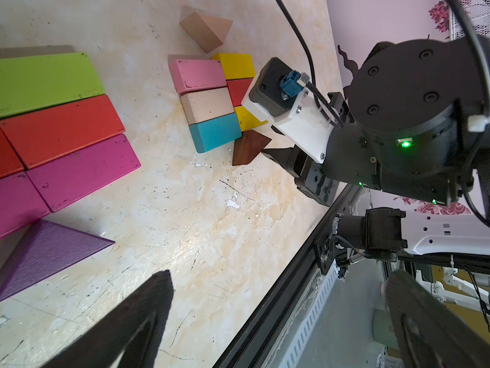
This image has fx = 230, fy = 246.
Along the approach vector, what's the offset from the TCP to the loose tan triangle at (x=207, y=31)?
219 mm
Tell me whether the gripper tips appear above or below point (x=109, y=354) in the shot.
above
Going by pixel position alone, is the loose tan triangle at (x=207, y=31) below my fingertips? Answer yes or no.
no
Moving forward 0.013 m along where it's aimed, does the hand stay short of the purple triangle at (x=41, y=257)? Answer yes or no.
yes
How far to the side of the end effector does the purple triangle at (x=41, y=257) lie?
133 mm to the left
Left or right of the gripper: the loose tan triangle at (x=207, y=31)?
left
